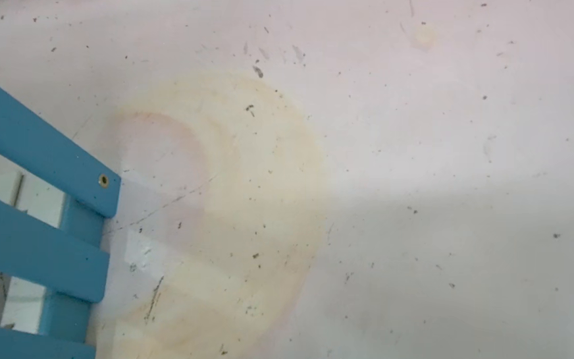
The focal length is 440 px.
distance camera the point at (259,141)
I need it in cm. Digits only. 22.1
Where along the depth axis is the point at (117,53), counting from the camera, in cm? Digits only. 28.3
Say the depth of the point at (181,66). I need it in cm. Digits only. 26.1
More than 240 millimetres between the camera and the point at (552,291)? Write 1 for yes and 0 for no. 0
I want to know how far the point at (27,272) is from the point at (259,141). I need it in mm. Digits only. 104
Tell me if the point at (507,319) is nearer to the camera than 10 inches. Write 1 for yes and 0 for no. 1
